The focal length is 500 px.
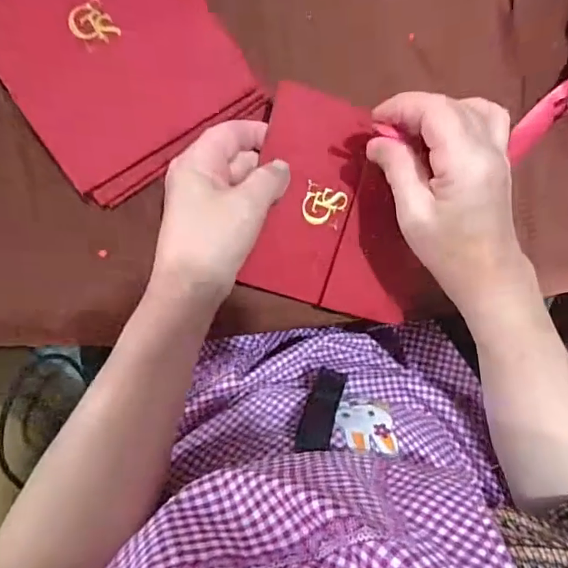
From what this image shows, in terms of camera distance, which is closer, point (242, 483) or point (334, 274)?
point (242, 483)

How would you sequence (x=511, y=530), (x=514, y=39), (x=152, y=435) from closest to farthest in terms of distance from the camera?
(x=511, y=530)
(x=152, y=435)
(x=514, y=39)

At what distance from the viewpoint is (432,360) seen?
0.422 m

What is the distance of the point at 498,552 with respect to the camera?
20.8 centimetres

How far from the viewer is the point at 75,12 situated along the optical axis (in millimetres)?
348

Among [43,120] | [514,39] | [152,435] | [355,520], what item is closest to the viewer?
[355,520]

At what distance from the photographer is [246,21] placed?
38.4cm

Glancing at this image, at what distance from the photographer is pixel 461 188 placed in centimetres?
26.0

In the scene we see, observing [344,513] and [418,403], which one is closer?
[344,513]

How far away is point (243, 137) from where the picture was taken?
0.324m

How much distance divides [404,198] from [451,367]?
19.1 cm

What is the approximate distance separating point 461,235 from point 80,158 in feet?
0.824

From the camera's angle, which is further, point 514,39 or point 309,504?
point 514,39

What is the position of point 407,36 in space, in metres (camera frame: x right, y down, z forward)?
(0.097, -0.189, 0.386)

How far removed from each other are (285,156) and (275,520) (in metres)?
0.225

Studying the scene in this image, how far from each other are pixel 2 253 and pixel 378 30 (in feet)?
1.106

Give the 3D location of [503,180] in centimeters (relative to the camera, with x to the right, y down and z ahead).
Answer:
(12.1, -5.6, 26.6)

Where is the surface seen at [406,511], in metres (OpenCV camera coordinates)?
(0.063, 0.117, 0.244)

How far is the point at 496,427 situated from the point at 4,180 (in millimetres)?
404

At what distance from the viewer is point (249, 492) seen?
251 millimetres

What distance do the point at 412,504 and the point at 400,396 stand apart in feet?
0.557

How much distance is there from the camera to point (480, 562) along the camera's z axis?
0.205 metres

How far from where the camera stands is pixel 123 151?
1.167 feet
